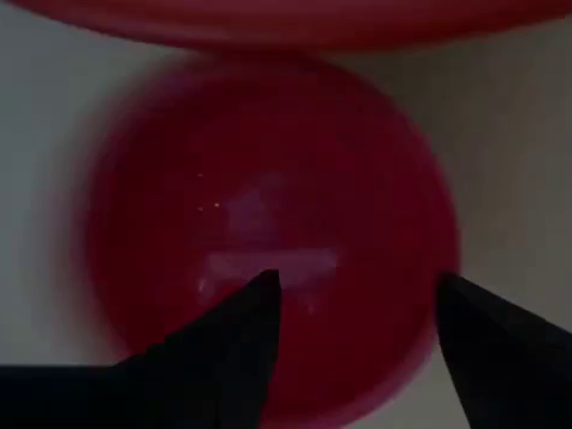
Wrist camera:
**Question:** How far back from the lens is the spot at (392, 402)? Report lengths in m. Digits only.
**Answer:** 0.159

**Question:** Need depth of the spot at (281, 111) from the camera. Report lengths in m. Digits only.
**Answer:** 0.154

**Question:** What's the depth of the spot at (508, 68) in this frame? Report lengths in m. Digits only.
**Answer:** 0.129

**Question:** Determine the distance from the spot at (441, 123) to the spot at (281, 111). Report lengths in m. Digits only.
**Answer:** 0.061

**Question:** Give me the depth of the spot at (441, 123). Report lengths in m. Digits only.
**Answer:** 0.139

